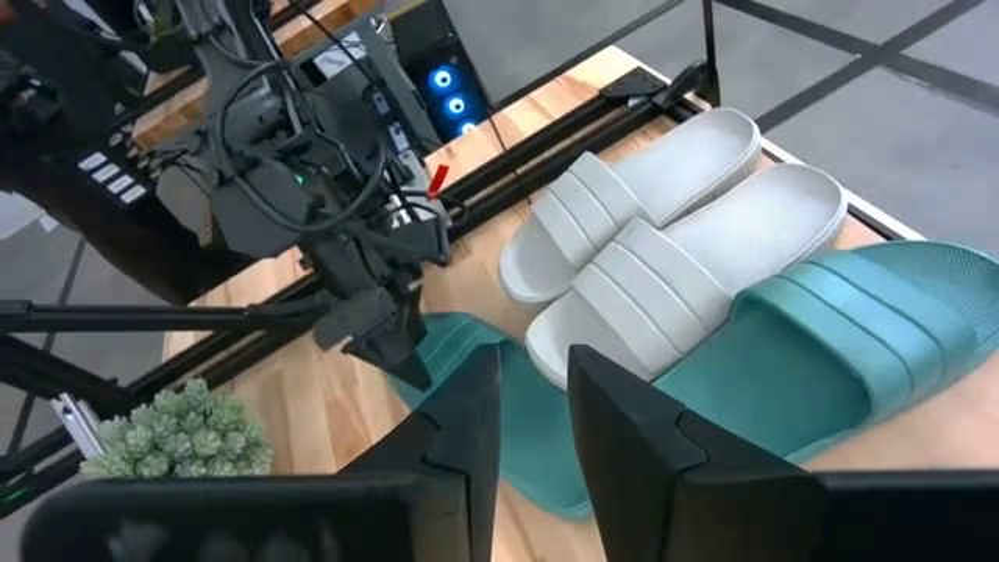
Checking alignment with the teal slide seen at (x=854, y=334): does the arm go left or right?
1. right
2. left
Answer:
1
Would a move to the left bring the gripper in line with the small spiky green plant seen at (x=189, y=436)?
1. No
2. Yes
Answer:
2
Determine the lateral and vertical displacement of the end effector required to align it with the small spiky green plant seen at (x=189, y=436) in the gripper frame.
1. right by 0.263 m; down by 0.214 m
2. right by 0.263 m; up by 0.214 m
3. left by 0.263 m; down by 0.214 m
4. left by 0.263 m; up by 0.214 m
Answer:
3
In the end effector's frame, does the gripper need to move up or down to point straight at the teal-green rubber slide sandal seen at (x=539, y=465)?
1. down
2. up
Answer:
1
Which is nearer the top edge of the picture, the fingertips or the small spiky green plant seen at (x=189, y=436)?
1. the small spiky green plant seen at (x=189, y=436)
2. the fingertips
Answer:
2
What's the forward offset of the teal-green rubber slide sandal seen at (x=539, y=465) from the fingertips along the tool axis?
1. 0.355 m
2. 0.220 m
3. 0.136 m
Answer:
2
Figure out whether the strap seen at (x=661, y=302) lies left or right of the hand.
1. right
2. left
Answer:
1
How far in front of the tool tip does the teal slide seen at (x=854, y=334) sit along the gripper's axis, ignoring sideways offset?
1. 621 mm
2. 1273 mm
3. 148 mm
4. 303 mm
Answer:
3
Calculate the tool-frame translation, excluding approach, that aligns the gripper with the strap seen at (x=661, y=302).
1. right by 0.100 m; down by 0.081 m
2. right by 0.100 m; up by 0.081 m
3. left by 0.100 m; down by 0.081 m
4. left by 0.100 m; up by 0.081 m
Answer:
1
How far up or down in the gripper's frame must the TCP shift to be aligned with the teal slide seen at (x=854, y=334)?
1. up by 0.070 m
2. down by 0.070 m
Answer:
2
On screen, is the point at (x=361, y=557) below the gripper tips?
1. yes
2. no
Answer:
1
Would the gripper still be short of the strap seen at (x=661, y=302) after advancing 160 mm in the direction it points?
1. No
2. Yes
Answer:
2
